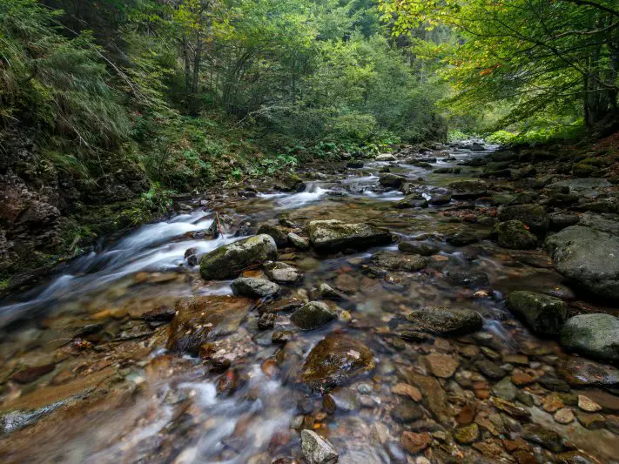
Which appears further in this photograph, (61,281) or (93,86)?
(93,86)

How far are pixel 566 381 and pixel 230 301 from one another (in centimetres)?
309

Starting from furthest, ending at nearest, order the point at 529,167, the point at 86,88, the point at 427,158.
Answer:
the point at 427,158 > the point at 529,167 > the point at 86,88

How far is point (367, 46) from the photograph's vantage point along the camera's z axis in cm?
2092

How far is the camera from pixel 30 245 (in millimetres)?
4154

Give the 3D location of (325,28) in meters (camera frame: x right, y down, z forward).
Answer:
(1.06, -13.59, 18.89)

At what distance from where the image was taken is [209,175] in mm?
9063

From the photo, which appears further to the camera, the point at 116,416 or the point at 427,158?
the point at 427,158

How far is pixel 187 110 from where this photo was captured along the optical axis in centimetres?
1177

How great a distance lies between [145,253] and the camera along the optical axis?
5.04 metres

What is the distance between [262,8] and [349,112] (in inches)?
240

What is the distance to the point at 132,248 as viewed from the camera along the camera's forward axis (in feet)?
17.2

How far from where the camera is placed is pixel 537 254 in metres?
3.88

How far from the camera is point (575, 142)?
447 inches

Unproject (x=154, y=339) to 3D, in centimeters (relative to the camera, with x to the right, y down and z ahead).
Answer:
(-154, 107, 284)

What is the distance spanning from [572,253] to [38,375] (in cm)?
544

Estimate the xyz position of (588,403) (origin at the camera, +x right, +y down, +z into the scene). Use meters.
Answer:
(1.85, 1.13, 1.85)

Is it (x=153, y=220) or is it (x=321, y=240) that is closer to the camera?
(x=321, y=240)

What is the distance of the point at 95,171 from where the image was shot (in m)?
5.59

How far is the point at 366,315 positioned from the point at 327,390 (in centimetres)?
102

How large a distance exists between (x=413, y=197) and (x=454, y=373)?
5922 millimetres

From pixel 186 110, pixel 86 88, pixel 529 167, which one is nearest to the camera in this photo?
pixel 86 88

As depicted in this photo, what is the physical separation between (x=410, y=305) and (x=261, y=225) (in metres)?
3.47
